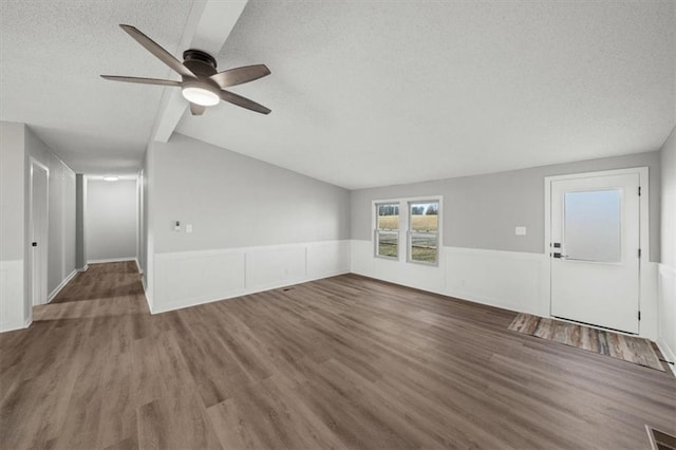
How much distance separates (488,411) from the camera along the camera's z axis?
1.91m

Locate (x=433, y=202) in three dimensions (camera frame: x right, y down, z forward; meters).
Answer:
(2.00, -0.48, 5.33)

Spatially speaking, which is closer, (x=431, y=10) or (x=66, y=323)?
(x=431, y=10)

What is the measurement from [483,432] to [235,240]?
4426 millimetres

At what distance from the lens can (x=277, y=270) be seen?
17.9 feet

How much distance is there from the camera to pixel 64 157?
5.25 m

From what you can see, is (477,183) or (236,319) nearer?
(236,319)

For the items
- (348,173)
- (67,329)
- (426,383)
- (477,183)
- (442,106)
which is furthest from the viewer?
(348,173)

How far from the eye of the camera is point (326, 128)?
3.58 m

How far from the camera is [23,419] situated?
1801 mm

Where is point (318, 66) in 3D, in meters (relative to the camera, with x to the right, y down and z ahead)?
(-0.18, -1.46, 2.33)

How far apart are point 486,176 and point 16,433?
5.94 meters

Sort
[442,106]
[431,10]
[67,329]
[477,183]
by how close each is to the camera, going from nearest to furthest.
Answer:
[431,10], [442,106], [67,329], [477,183]

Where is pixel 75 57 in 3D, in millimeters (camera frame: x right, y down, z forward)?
(-2280, -1454, 2209)

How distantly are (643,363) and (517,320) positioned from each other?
4.00 ft

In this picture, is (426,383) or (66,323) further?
(66,323)

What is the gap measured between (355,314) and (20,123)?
5.20 meters

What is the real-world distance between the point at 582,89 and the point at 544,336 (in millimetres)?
2796

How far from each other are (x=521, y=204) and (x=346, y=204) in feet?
13.2

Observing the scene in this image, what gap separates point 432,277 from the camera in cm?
521

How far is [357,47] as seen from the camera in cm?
206

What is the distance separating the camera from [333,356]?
2695 millimetres

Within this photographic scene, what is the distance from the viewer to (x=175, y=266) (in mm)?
4148
